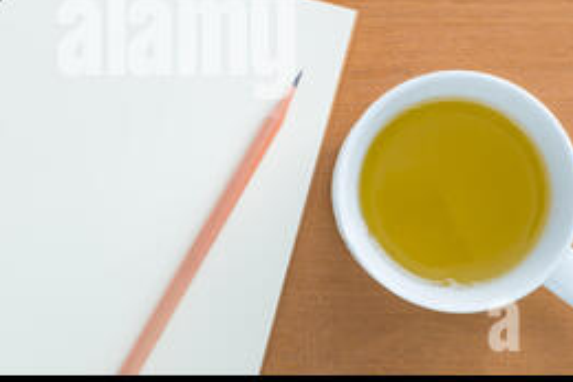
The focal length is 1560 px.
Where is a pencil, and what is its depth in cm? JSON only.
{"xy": [208, 235], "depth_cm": 58.3}
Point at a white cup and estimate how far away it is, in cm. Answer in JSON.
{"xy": [549, 243], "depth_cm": 54.8}
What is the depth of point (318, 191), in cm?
58.8
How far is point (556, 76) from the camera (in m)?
0.595
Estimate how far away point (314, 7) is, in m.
0.593
